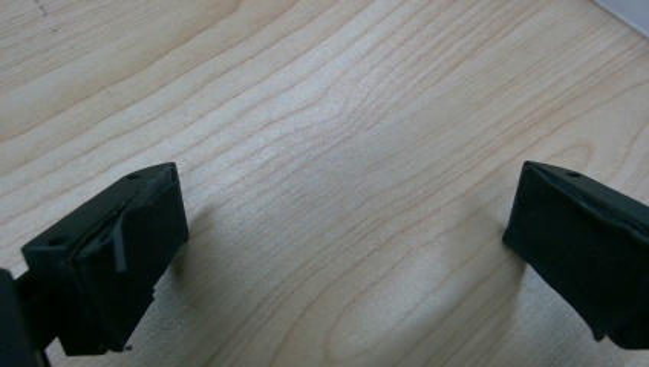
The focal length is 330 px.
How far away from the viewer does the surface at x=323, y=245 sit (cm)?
Around 9.4 cm
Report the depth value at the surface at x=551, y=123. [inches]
Around 4.3 in
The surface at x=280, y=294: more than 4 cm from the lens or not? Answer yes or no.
Yes
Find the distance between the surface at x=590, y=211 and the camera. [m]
Around 0.063 m
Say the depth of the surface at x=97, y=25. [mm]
Around 125 mm
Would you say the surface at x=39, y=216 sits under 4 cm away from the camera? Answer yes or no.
No
